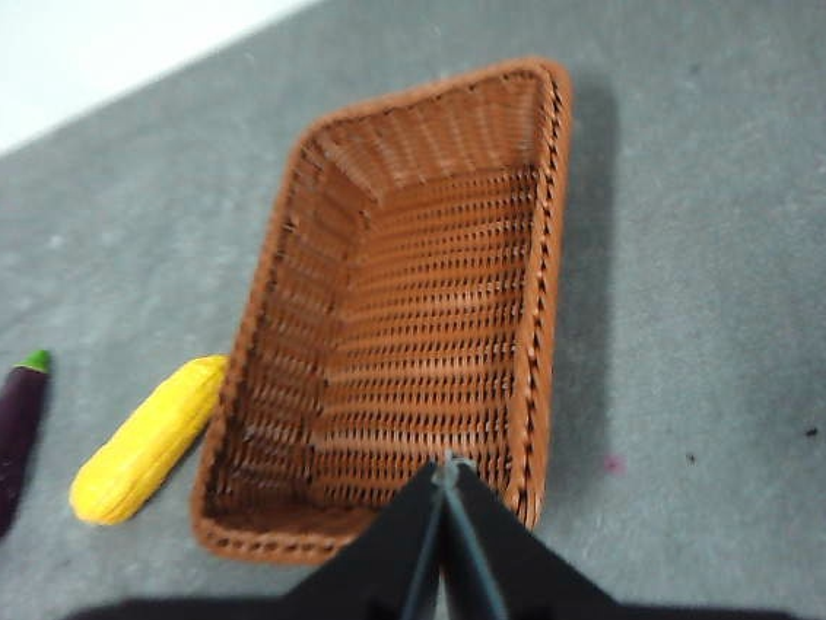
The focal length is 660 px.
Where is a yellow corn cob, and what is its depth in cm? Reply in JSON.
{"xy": [124, 473], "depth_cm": 42.0}
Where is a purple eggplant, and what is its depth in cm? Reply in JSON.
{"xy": [8, 429], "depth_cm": 51.0}
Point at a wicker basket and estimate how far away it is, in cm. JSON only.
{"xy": [397, 334], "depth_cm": 40.0}
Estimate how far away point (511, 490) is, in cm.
27.9
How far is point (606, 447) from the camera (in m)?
0.336
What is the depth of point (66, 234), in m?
0.644
